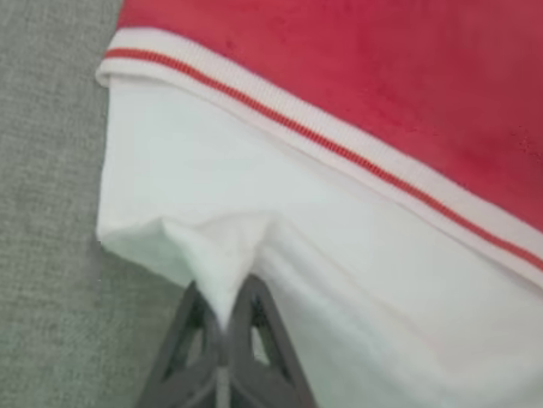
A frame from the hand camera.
From the camera, how far is the point at 430,96 (centimetres)?
Answer:
16.1
How far does the camera sit from the point at 289,59 (centimetres)?
Answer:
15.9
Which is closer to where the photo was taken from, the point at 245,244 or the point at 118,112?
Answer:
point at 245,244
